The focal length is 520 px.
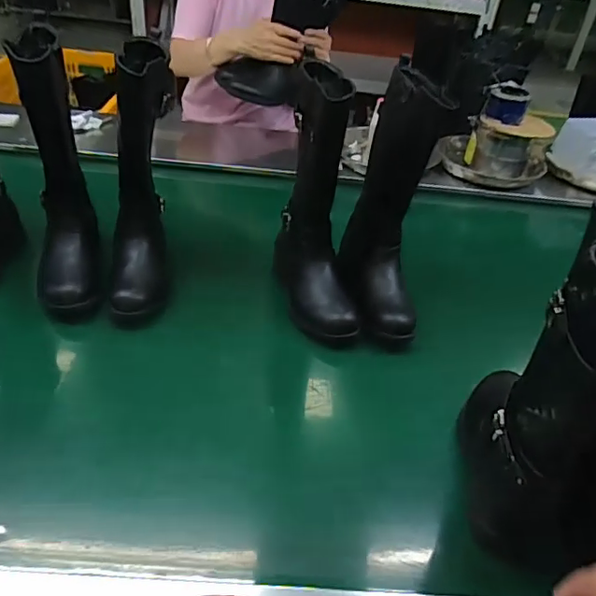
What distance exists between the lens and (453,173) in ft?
3.83

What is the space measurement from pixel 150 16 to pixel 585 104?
197.9 cm

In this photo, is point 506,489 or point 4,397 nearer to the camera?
point 506,489

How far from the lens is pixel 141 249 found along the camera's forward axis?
2.484ft

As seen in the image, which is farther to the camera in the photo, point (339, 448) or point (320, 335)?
point (320, 335)

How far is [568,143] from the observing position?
3.966 ft

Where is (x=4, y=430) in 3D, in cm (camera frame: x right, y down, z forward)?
(-38.6, 17.4, 68.5)

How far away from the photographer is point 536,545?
452 millimetres

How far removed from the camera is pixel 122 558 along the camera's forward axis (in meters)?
0.46

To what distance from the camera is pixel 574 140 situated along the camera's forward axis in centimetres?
119.6

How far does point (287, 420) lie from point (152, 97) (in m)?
0.44

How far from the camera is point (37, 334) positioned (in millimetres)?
763

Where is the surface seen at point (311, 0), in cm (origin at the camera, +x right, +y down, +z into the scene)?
(2.8, -60.5, 105.5)

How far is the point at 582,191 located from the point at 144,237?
1.03 meters

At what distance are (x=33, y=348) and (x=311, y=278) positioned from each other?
41.3cm

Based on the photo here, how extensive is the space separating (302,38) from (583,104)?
80.0 cm

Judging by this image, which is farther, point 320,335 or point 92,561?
point 320,335

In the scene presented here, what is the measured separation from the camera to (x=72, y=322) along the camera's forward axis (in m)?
0.74

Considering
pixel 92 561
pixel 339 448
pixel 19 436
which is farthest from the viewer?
pixel 19 436

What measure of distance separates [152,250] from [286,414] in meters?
0.33

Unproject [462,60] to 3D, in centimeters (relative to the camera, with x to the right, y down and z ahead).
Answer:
(42.8, -61.6, 134.3)

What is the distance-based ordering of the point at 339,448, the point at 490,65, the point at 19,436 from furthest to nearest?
1. the point at 490,65
2. the point at 19,436
3. the point at 339,448

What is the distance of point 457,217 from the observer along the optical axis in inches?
47.54
